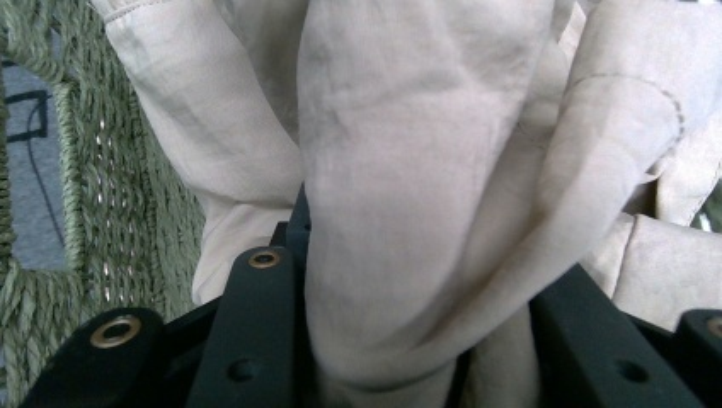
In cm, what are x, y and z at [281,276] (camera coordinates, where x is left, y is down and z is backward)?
(1.6, 1.4, -7.3)

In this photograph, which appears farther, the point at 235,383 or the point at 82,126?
the point at 82,126

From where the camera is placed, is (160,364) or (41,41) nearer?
(160,364)

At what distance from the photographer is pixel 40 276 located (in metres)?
0.13

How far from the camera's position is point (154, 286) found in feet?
0.69

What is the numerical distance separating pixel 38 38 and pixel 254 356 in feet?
0.58

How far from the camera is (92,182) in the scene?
16.8cm

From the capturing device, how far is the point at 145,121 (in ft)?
0.75

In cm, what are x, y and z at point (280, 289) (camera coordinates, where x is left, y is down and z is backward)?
(1.5, 1.6, -6.8)

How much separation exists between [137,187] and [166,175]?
0.061ft

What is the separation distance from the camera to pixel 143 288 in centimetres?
19.9

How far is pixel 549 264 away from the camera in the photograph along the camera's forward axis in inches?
2.72

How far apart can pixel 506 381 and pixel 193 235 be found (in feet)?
0.66

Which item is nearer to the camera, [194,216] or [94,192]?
[94,192]

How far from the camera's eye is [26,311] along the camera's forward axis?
0.12 meters

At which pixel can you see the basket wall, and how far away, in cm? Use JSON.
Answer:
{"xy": [128, 204], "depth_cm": 19.6}

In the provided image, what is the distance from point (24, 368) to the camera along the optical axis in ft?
0.38

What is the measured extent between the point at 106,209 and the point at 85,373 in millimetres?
150
